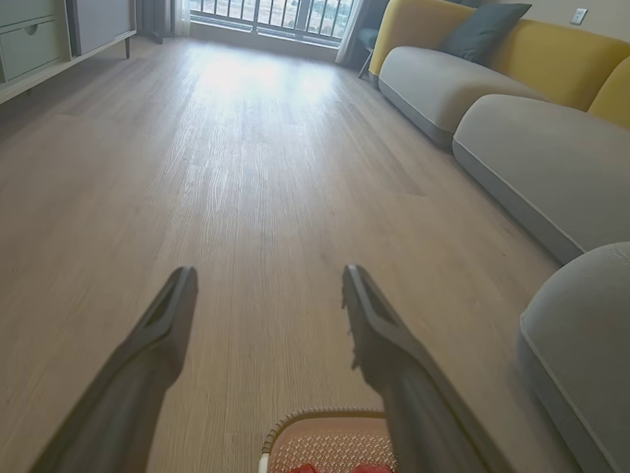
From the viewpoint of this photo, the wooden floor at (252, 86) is 87.9 inches away.
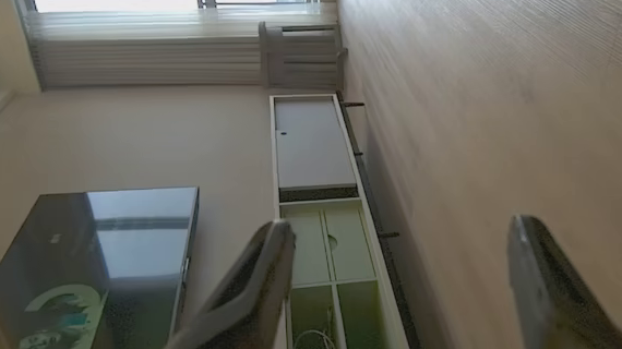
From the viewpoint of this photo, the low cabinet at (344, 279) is 69.3 inches away.
